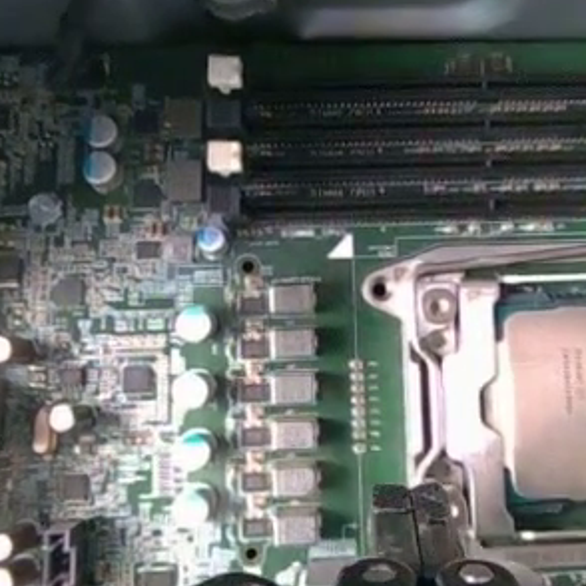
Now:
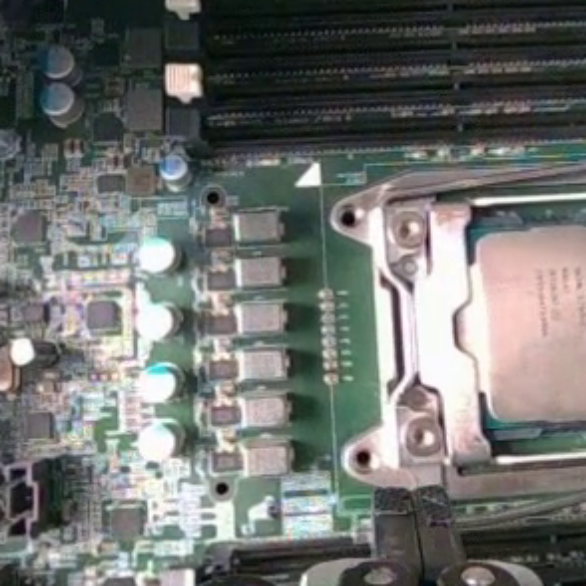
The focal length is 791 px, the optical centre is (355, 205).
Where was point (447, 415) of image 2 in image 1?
[472, 489]
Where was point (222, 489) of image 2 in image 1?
[251, 554]
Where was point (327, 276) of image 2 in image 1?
[358, 346]
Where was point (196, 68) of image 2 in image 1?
[237, 146]
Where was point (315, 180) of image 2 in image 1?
[348, 252]
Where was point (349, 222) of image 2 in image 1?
[380, 294]
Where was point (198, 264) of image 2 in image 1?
[232, 331]
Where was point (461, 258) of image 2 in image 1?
[489, 334]
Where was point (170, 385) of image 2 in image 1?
[204, 454]
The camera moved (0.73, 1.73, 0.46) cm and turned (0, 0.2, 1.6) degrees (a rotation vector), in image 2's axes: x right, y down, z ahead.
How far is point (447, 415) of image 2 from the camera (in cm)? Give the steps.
In image 1: (472, 489)
Lens distortion: small
With the camera's turn undone = (472, 489) rotated by (0, -0.2, -1.6) degrees = (477, 486)
Parallax in y = 486 - 415 = 71 px
Pixels from centre = 486 - 205 = 281 px
Depth = (focal length * move down - pixels from centre * move ahead) / parallax = (791 * 1.73 - 281 * 0.46) / 71 = (1368.43 - 129.26) / 71 = 1239.17 / 71 = 17.5 cm
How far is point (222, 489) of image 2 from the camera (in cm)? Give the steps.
In image 1: (251, 554)
Lens distortion: small
With the camera's turn undone = (251, 554) rotated by (0, -0.2, -1.6) degrees = (258, 557)
Parallax in y = 557 - 489 = 68 px
Pixels from centre = 557 - 205 = 352 px
Depth = (focal length * move down - pixels from centre * move ahead) / parallax = (791 * 1.73 - 352 * 0.46) / 68 = (1368.43 - 161.92) / 68 = 1206.51 / 68 = 17.7 cm
